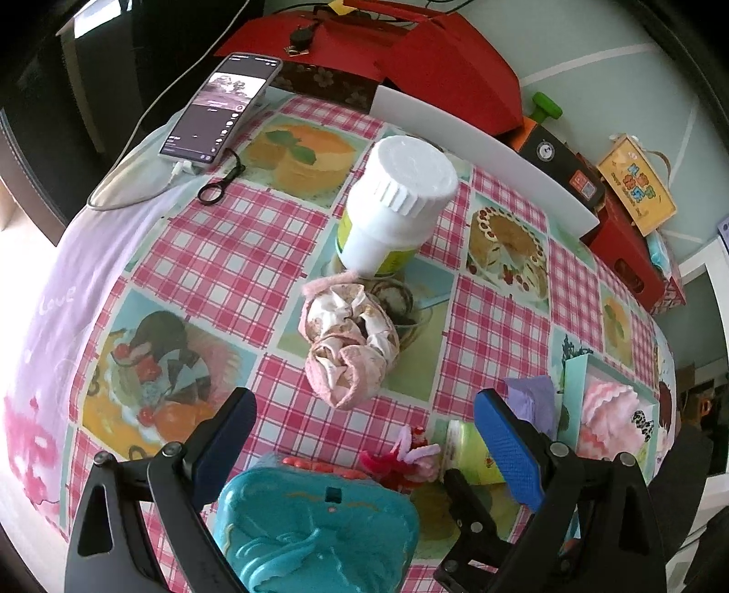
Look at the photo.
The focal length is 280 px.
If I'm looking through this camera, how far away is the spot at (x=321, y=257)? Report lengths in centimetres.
It's about 21.2cm away.
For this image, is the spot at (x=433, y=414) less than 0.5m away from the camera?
Yes.
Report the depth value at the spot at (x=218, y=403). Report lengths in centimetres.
Maybe 15.8cm.
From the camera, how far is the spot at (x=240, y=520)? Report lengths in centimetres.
7.3cm or so.
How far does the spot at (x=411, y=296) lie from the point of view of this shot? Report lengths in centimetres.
It's 22.1cm away.
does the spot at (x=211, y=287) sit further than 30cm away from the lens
No.
